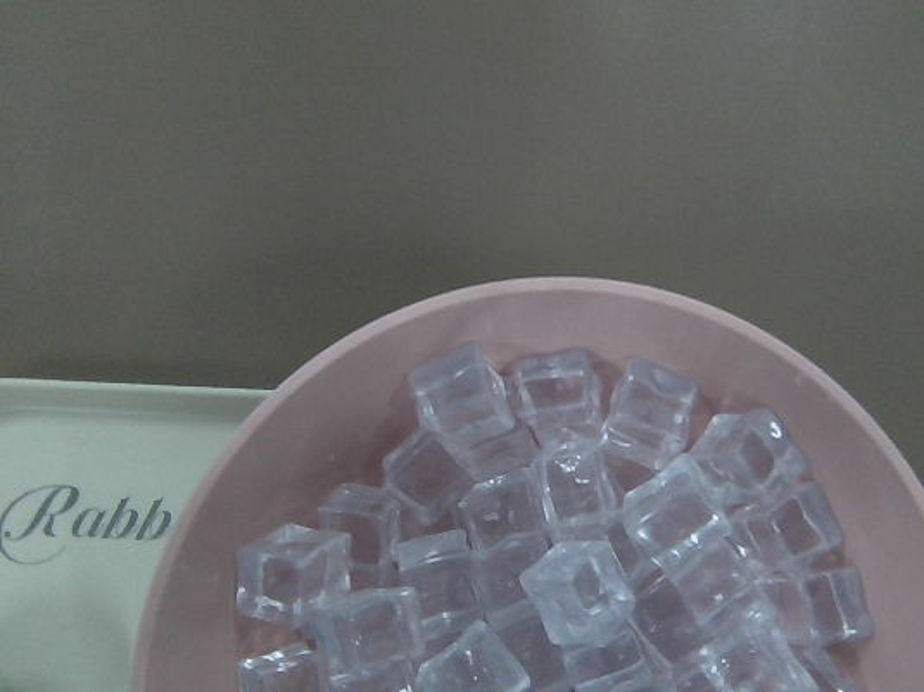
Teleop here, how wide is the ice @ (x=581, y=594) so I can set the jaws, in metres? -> 0.027 m.
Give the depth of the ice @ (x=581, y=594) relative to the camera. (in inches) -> 8.9 in.
